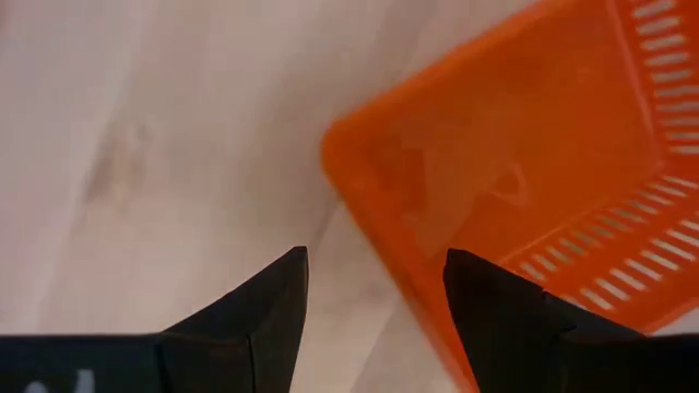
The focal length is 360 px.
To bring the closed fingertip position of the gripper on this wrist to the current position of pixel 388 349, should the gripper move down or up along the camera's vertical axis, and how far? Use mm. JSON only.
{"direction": "down", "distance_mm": 57}

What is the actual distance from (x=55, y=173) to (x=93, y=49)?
0.162ft

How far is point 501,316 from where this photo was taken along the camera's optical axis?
7.5 centimetres

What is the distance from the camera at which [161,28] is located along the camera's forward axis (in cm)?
12.9

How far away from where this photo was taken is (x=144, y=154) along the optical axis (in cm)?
13.9

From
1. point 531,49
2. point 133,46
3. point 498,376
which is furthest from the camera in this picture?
point 531,49

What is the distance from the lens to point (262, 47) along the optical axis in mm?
136

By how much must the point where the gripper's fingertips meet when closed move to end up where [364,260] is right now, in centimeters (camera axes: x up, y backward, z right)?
(-0.9, -5.5, -0.2)

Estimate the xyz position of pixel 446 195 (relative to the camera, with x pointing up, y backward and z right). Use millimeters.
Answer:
(2, -158, 45)

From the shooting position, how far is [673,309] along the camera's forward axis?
13.3 cm

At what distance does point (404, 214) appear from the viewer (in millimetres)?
157

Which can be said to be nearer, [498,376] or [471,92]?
[498,376]

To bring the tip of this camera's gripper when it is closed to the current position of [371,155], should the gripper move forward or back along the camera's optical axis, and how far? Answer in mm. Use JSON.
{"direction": "forward", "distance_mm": 40}

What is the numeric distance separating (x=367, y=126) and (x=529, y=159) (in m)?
0.077

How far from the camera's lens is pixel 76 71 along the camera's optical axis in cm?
12.8

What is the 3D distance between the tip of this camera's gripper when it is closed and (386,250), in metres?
0.047

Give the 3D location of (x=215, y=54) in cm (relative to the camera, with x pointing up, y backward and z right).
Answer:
(5.5, -13.4, -5.0)

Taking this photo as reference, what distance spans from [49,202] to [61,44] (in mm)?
60

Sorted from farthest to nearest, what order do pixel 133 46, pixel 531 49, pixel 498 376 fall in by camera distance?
pixel 531 49 > pixel 133 46 > pixel 498 376

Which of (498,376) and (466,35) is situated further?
(466,35)

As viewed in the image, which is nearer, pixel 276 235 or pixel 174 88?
pixel 174 88

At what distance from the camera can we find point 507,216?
165mm

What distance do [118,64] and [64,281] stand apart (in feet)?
0.300

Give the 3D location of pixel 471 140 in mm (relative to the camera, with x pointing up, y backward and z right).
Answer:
(26, -155, 55)

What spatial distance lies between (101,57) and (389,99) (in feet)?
0.358

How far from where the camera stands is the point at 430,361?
18.5 centimetres

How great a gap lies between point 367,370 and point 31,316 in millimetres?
152
